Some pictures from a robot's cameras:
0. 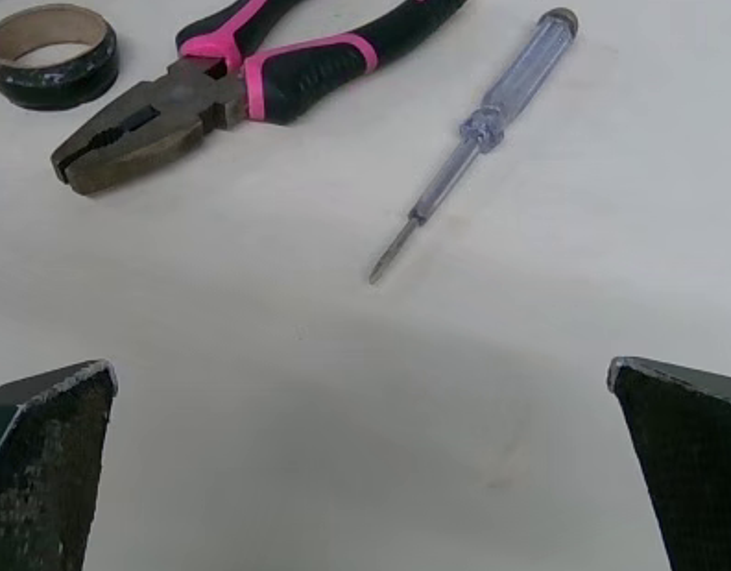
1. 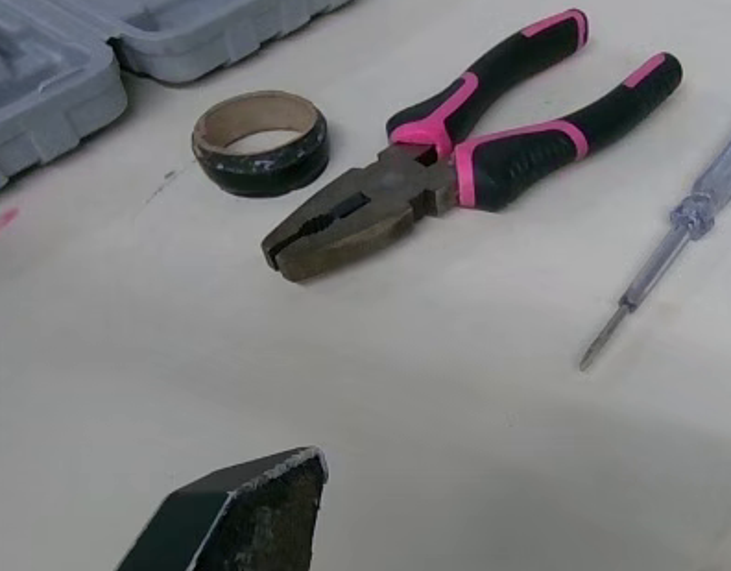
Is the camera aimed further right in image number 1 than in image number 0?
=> no
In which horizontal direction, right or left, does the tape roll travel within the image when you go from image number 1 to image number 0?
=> left
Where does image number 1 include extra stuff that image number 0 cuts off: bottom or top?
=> top
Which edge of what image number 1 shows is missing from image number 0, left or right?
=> left
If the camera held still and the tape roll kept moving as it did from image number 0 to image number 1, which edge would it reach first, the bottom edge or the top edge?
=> the bottom edge
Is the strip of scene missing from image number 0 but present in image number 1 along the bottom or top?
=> top
